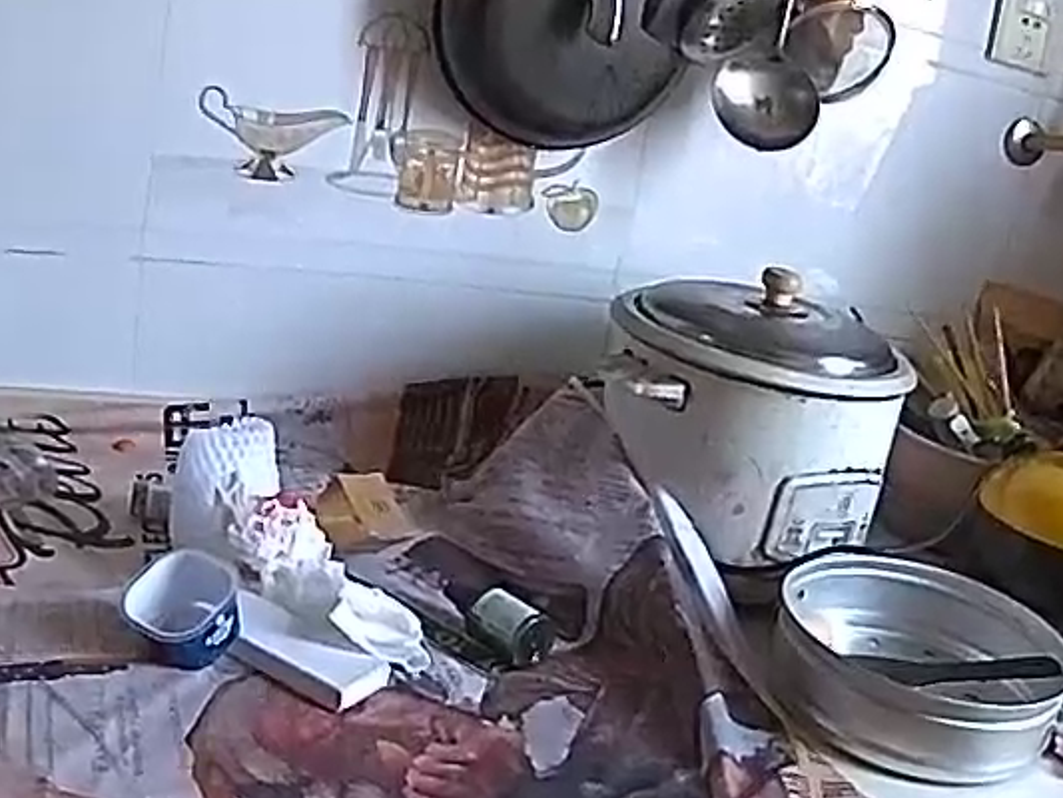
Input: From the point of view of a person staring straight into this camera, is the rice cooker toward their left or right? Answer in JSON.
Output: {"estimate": "left"}
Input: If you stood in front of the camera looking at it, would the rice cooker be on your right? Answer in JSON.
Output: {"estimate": "no"}
